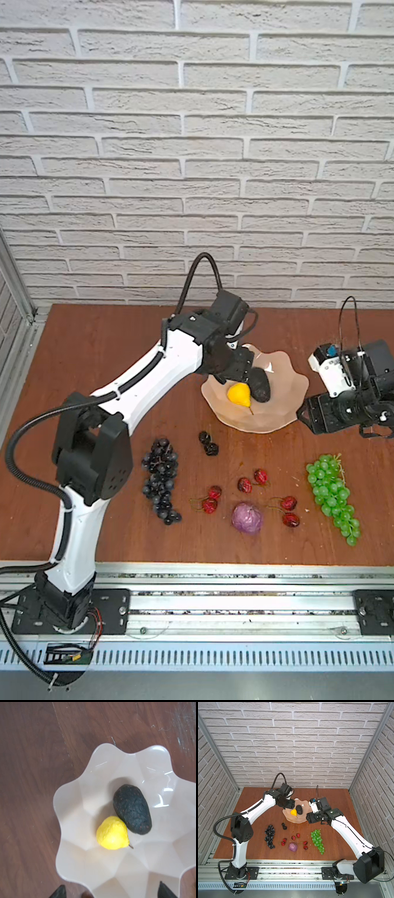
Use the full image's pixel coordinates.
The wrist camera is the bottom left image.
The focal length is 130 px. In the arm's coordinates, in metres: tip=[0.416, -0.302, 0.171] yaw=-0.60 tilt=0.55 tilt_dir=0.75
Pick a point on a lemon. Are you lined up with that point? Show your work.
Lemon: at (112, 833)
Going straight down, the gripper lands at: (101, 853)
Offset right in the picture ~ 0.015 m
Offset up in the picture ~ 0.035 m
Picture right, in the arm's axes = (cos(yaw), sin(yaw)) = (cos(-0.60), sin(-0.60)) = (0.825, -0.565)
Picture up, in the arm's axes = (-sin(yaw), cos(yaw)) = (0.565, 0.825)
Move = offset right * picture right + offset up * picture up = 0.015 * (0.825, -0.565) + 0.035 * (0.565, 0.825) = (0.032, 0.020) m
Goal = tip + move = (0.416, -0.302) + (0.032, 0.020) = (0.448, -0.282) m
Distance to move = sqrt(0.032**2 + 0.020**2) = 0.038 m
Lined up (within 0.02 m)? 0.038 >= 0.02, so no
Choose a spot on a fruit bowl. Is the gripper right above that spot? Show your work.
Fruit bowl: at (178, 821)
Going straight down, the gripper lands at: (101, 853)
Offset right in the picture ~ 0.150 m
Offset up in the picture ~ 0.054 m
Picture right, in the arm's axes = (cos(yaw), sin(yaw)) = (cos(-0.60), sin(-0.60)) = (0.825, -0.565)
Picture up, in the arm's axes = (-sin(yaw), cos(yaw)) = (0.565, 0.825)
Move = offset right * picture right + offset up * picture up = 0.150 * (0.825, -0.565) + 0.054 * (0.565, 0.825) = (0.154, -0.040) m
Goal = tip + move = (0.416, -0.302) + (0.154, -0.040) = (0.570, -0.342) m
Distance to move = sqrt(0.154**2 + (-0.040)**2) = 0.159 m
Lined up (within 0.02 m)? 0.159 >= 0.02, so no
